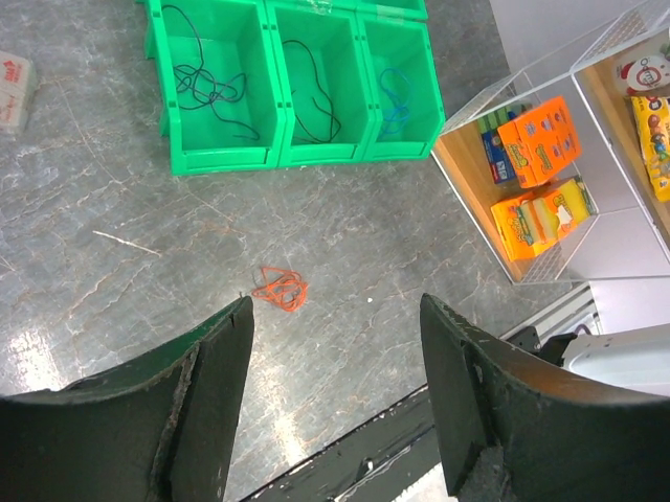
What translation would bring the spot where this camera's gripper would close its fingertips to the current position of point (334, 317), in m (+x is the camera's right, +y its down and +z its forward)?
(-0.007, 0.067, 0.395)

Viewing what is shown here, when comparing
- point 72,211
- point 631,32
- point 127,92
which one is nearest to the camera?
point 72,211

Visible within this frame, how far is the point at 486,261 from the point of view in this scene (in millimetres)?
698

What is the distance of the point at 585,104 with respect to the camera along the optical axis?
461 millimetres

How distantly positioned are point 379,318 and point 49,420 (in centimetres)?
54.5

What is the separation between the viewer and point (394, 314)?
59.2 cm

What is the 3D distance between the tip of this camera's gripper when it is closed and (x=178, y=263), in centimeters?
35.4

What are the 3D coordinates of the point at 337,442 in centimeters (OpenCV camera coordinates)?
(-0.5, 24.7, 52.8)

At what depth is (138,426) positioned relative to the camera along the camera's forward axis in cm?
6.4

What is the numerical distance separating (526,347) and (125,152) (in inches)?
26.71

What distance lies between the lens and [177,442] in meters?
0.079

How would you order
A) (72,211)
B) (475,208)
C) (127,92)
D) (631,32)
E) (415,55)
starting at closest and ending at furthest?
(72,211), (127,92), (631,32), (415,55), (475,208)

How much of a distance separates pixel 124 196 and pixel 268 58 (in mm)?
216

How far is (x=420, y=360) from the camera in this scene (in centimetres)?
60.8

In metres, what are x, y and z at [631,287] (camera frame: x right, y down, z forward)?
(0.552, 0.067, 0.773)

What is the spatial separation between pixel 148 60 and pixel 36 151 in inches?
6.13

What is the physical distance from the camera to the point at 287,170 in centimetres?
53.2

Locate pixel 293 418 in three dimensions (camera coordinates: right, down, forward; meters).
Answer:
(-0.059, 0.205, 0.502)

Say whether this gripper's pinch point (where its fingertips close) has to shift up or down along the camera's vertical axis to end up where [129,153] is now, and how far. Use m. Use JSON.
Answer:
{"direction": "up", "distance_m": 0.126}

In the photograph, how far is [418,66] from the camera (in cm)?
58.5

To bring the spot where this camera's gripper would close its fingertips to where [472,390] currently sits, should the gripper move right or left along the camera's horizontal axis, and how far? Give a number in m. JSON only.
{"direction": "right", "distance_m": 0.031}

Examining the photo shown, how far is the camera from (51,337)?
15.39 inches

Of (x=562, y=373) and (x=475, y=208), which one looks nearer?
(x=562, y=373)

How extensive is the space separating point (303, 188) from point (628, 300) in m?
0.680

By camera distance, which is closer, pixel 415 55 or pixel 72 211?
pixel 72 211

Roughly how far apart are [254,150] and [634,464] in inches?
18.08
